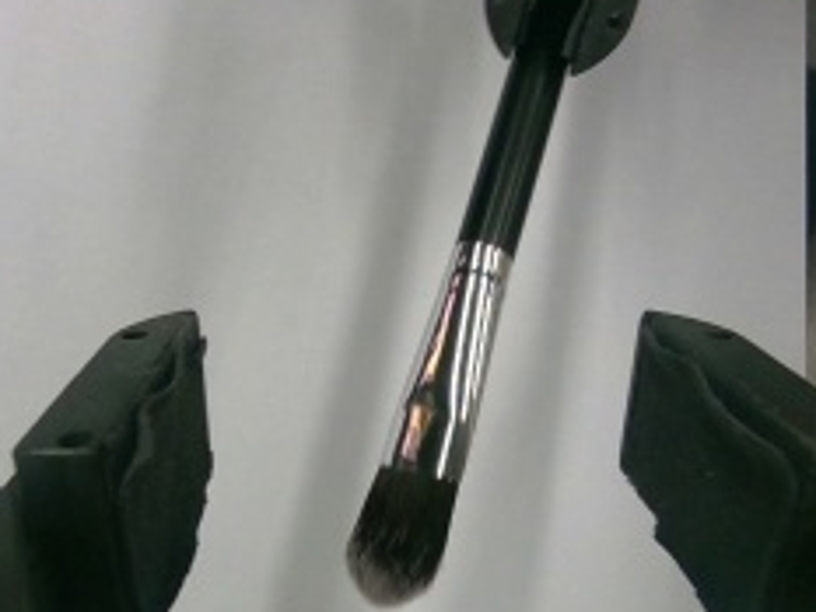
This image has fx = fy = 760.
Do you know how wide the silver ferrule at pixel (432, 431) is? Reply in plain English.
Just about 0.012 metres.
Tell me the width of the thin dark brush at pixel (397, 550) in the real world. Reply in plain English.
Probably around 0.014 metres.
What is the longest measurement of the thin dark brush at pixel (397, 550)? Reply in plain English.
0.022 metres end to end.
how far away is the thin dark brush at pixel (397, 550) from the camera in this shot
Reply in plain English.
Roughly 0.119 metres from the viewpoint.
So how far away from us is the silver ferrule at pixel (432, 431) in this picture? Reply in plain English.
About 0.127 metres.
